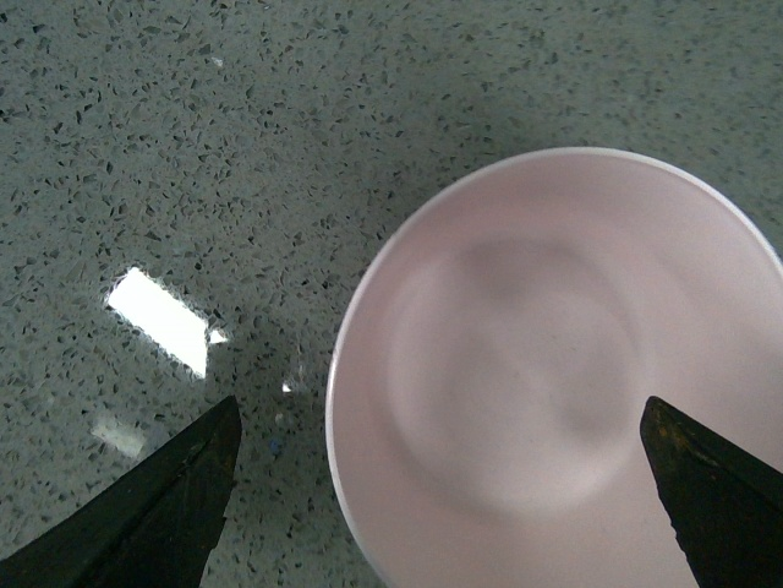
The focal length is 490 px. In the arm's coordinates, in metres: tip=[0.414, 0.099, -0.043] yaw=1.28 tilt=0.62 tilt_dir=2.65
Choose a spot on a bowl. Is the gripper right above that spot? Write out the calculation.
Bowl: at (571, 284)
Spot straight below the gripper: (395, 386)
Offset right in the picture ≈ 0.055 m
Offset up in the picture ≈ 0.032 m
Picture right, in the arm's axes = (cos(yaw), sin(yaw)) = (cos(1.28), sin(1.28)) = (0.287, 0.958)
Picture up, in the arm's axes = (-sin(yaw), cos(yaw)) = (-0.958, 0.287)
Move = offset right × picture right + offset up × picture up = 0.055 × (0.287, 0.958) + 0.032 × (-0.958, 0.287) = (-0.015, 0.062) m
New position = tip + move = (0.414, 0.099) + (-0.015, 0.062) = (0.399, 0.161) m
Distance to move = √((-0.015)² + 0.062²) = 0.064 m
Lined up (within 0.02 m)? 0.064 ≥ 0.02, so no
